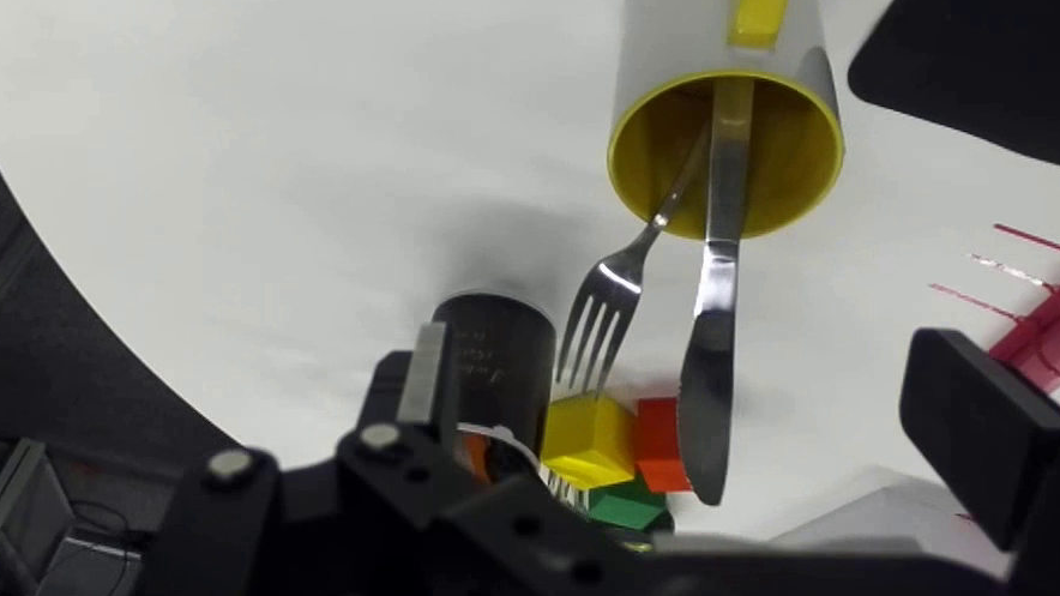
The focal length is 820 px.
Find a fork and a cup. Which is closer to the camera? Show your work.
Fork: at (610, 286), depth ≈ 32.1 cm
Cup: at (723, 12), depth ≈ 27.9 cm
Compare the depths: 27.9 < 32.1
Closer to the camera: cup
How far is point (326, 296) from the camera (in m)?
0.555
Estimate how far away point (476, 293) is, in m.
0.529
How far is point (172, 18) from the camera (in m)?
0.398
